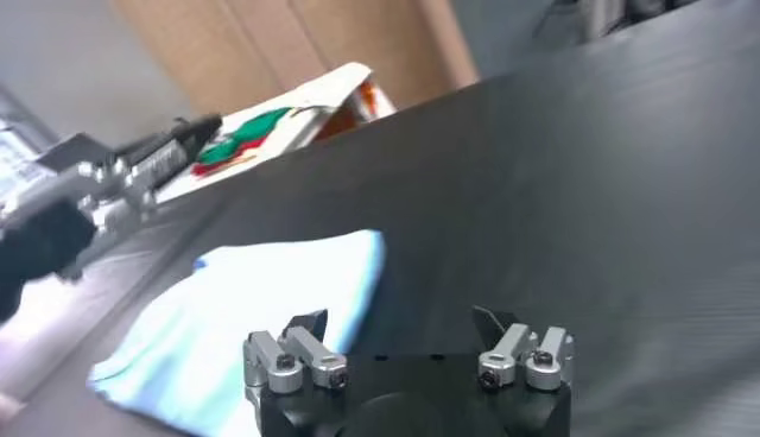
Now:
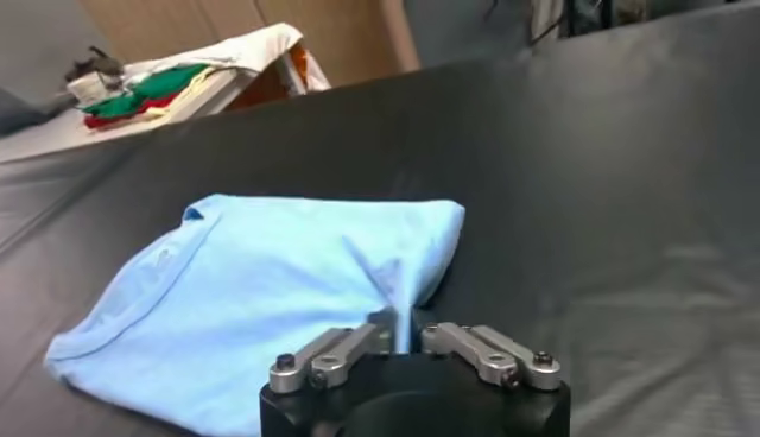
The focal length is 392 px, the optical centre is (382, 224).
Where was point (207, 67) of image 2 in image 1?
[291, 109]
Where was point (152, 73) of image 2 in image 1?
[246, 120]
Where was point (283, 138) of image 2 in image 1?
[383, 152]
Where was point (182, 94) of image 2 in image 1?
[271, 135]
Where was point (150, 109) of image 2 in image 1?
[246, 151]
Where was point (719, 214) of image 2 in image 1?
out of view
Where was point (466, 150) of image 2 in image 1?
[584, 129]
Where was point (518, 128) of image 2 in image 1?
[638, 100]
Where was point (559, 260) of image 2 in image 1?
[737, 209]
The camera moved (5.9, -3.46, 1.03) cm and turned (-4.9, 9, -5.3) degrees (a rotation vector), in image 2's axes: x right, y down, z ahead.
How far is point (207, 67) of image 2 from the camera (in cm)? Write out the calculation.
Same point in image 1: (291, 109)
Lens distortion: small
Without the rotation = (291, 109) rotated by (4.9, -9, 5.3) degrees = (233, 53)
Disparity in x = 233 - 207 = 26 px
Pixels from centre = 233 - 382 = -149 px
Depth = (focal length · move right - pixels from centre · move ahead) / disparity = (392 · 5.9 - (-149) · 1.03) / 26 = (2312.8 - (-153.47)) / 26 = 2466.27 / 26 = 94.9 cm
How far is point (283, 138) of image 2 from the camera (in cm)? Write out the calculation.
Same point in image 1: (383, 152)
Lens distortion: small
Without the rotation = (383, 152) rotated by (4.9, -9, 5.3) degrees = (329, 113)
Disparity in x = 329 - 283 = 46 px
Pixels from centre = 329 - 382 = -53 px
Depth = (focal length · move right - pixels from centre · move ahead) / disparity = (392 · 5.9 - (-53) · 1.03) / 46 = (2312.8 - (-54.59)) / 46 = 2367.39 / 46 = 51.5 cm
